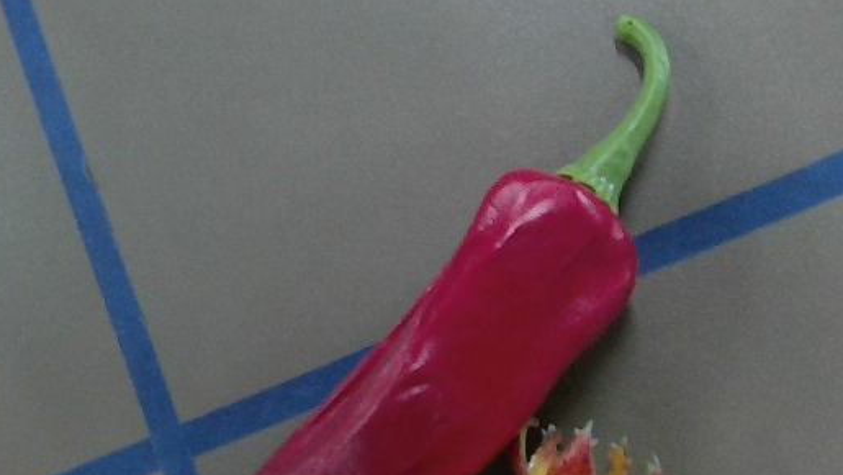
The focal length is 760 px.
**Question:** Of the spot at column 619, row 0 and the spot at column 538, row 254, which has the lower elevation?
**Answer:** The spot at column 619, row 0.

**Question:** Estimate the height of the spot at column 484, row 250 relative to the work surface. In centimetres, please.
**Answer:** 3.2 centimeters.

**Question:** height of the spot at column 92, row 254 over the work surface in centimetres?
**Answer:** 0.0 centimeters.

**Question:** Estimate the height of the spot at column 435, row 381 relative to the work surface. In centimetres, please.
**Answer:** 3.5 centimeters.

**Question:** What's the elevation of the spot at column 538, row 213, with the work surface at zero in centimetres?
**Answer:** 3.0 centimeters.

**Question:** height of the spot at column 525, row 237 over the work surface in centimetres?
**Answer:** 3.1 centimeters.

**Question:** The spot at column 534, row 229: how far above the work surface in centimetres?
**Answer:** 3.0 centimeters.

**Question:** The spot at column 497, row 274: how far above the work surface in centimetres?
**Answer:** 3.3 centimeters.

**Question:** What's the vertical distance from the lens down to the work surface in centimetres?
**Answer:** 19.8 centimeters.

